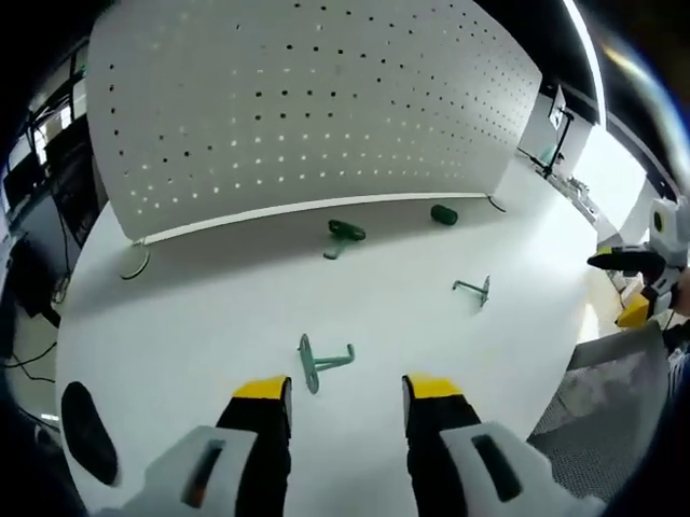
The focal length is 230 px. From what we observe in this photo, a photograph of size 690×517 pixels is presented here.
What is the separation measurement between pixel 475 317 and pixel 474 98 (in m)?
0.32

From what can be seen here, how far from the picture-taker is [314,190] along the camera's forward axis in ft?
0.91

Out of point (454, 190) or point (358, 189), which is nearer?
point (358, 189)

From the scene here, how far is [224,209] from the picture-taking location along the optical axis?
239 millimetres

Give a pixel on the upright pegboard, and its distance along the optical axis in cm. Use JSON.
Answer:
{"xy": [302, 97], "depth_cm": 17.9}

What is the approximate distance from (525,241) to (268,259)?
473mm

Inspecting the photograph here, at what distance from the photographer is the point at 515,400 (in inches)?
6.11

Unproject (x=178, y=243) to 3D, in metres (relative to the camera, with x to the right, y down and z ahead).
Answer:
(-0.203, -0.031, 0.220)

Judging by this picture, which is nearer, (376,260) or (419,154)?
(376,260)

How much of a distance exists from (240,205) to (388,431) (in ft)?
0.91

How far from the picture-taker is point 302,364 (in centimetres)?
16.4

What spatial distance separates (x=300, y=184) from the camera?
26.3cm

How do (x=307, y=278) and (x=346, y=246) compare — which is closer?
(x=307, y=278)

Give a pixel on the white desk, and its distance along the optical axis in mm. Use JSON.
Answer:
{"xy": [216, 312], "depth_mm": 178}

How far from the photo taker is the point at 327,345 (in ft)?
0.58

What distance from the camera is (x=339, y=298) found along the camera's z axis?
210 mm

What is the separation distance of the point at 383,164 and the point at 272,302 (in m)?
0.23

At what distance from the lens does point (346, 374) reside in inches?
6.48

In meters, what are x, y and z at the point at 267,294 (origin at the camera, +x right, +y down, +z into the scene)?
(-0.072, 0.023, 0.200)
